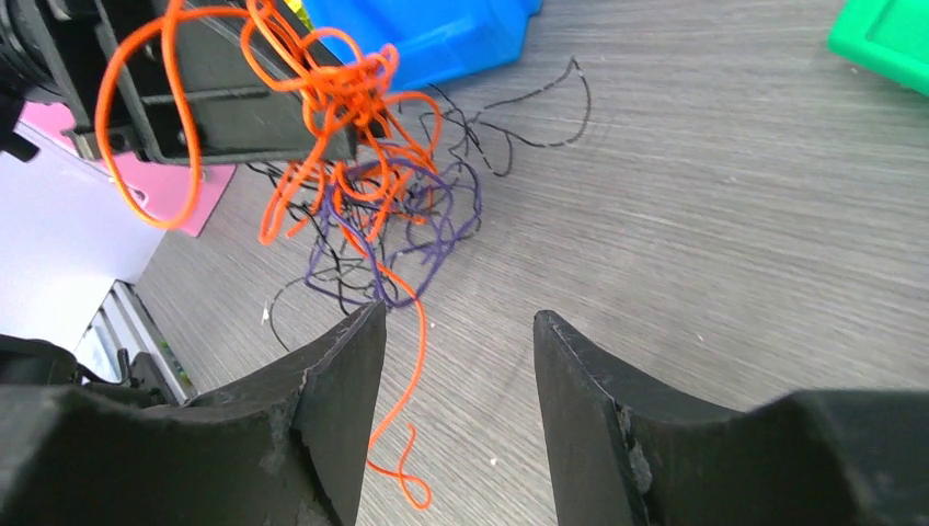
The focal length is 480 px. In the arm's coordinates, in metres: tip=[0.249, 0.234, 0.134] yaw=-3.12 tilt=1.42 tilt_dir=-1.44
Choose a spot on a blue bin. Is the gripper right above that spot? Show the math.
Blue bin: pixel (456, 37)
Where the gripper would land: (596, 394)
Gap right in the image ≈ -0.043 m
Gap up in the image ≈ 0.233 m
Image right, in the arm's axes = (cos(yaw), sin(yaw)) = (cos(-3.12), sin(-3.12)) = (-1.000, -0.022)
Image up, in the arm's axes = (-sin(yaw), cos(yaw)) = (0.022, -1.000)
Move = gap right × image right + gap up × image up = -0.043 × (-1.000, -0.022) + 0.233 × (0.022, -1.000) = (0.048, -0.232) m
Goal = tip + move = (0.249, 0.234) + (0.048, -0.232) = (0.297, 0.002) m
Distance to move = √(0.048² + (-0.232)²) = 0.237 m
Lined up (within 0.02 m)? 0.237 ≥ 0.02, so no
